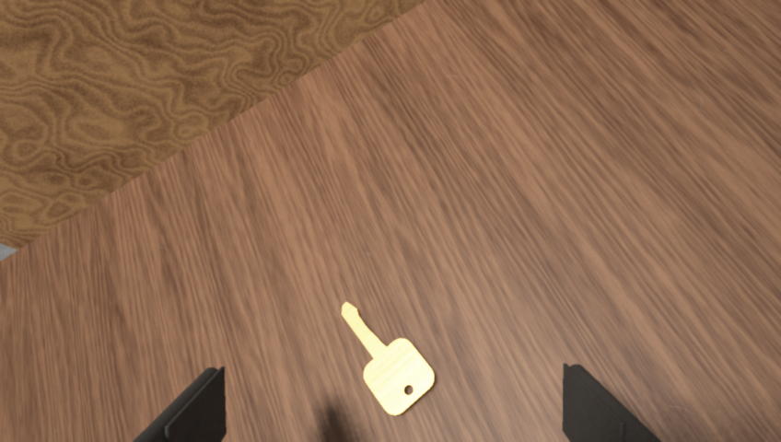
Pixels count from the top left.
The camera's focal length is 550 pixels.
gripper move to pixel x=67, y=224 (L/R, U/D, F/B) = left: 19 cm, up: 4 cm, forward: 16 cm
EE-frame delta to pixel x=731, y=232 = right: 12 cm, up: 5 cm, forward: 4 cm
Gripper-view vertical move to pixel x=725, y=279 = up
